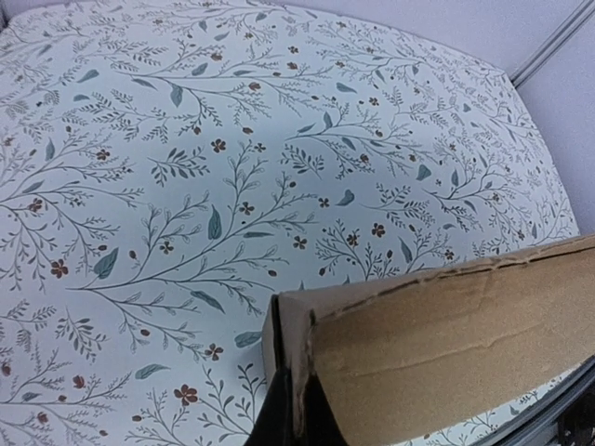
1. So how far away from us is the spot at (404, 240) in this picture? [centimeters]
approximately 35 centimeters
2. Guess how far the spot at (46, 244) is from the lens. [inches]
approximately 9 inches
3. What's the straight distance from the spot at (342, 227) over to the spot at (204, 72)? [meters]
approximately 0.26 meters
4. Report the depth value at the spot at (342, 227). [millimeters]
approximately 333 millimeters
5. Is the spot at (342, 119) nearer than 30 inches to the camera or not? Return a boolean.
true
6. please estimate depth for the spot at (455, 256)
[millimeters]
approximately 361 millimeters
